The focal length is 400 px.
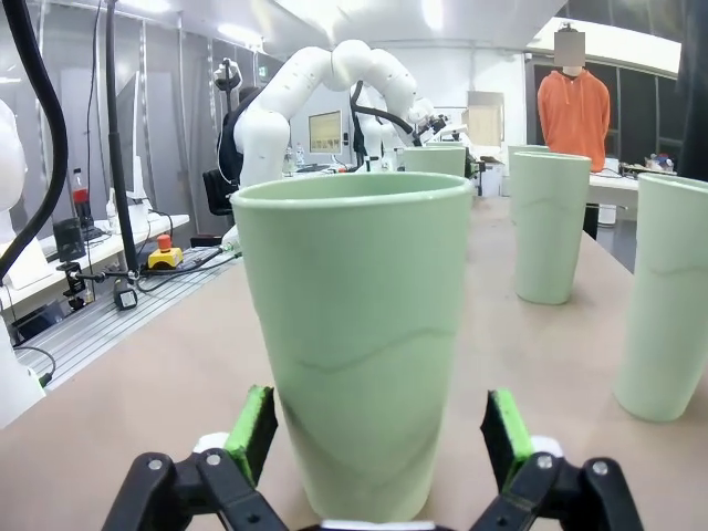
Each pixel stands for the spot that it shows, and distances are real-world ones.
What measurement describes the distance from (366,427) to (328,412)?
0.01 meters

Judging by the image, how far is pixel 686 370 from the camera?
0.19 m

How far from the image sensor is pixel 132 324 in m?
0.73

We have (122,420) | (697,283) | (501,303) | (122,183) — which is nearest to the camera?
(697,283)

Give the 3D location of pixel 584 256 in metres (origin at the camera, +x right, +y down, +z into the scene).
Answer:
(0.384, -0.037, 0.583)

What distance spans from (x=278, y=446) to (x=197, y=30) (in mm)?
5001

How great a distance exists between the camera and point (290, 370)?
0.456 ft

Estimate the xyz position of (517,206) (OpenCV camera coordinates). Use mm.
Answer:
(180, -80, 408)

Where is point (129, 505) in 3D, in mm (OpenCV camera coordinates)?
(-50, 50, 68)

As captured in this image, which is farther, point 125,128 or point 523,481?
point 125,128

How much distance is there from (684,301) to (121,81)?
13.155 feet

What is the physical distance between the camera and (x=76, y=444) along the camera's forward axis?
0.22 m

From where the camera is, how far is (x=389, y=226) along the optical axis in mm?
108

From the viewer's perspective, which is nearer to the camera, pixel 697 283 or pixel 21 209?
pixel 697 283

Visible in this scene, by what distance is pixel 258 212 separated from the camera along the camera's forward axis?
11.6 centimetres

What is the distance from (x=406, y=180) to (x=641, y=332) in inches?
7.49

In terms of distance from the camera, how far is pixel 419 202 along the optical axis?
0.11 m

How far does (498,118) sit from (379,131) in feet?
2.47

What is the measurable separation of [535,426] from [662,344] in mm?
102

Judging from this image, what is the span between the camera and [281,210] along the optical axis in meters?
0.11

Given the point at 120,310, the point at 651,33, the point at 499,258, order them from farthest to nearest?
the point at 651,33
the point at 120,310
the point at 499,258

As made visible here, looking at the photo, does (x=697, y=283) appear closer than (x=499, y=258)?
Yes

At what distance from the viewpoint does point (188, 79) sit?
3913 millimetres
